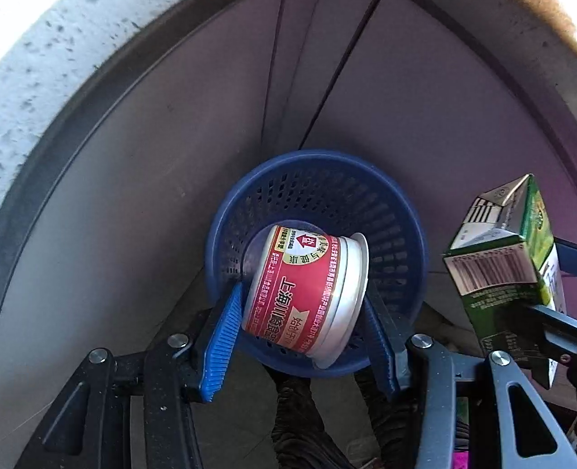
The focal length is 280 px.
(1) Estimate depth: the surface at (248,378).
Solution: From where the picture was taken, the surface at (248,378) is about 76.4 cm away.
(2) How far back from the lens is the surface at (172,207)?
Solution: Measured from the camera, the surface at (172,207) is 24.6 cm away.
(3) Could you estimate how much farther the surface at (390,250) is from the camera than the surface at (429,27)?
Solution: The distance from the camera to the surface at (390,250) exceeds that to the surface at (429,27) by 22.8 cm.
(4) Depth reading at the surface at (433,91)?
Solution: Measured from the camera, the surface at (433,91) is 18.1 cm away.
